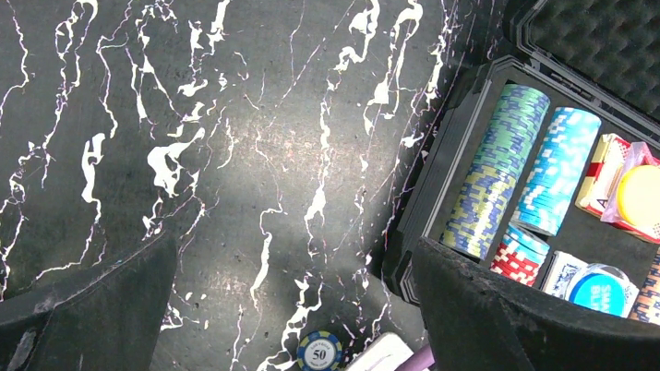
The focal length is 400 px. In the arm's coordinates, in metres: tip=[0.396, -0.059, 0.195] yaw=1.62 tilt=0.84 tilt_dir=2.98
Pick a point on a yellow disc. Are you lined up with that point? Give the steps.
Yellow disc: at (645, 186)
Going straight down, the gripper lands at: (243, 198)
Error right in the image ≈ 0.311 m
Error up in the image ≈ 0.010 m
Image right, in the arm's axes = (cos(yaw), sin(yaw)) = (cos(1.62), sin(1.62)) = (-0.049, 0.999)
Image up, in the arm's axes = (-sin(yaw), cos(yaw)) = (-0.999, -0.049)
Move = error right × image right + error up × image up = 0.311 × (-0.049, 0.999) + 0.010 × (-0.999, -0.049) = (-0.025, 0.310) m
Target = tip + move = (0.396, -0.059) + (-0.025, 0.310) = (0.371, 0.251) m
Length of the move = √((-0.025)² + 0.310²) = 0.311 m
Lined up (within 0.02 m)? 0.311 ≥ 0.02, so no
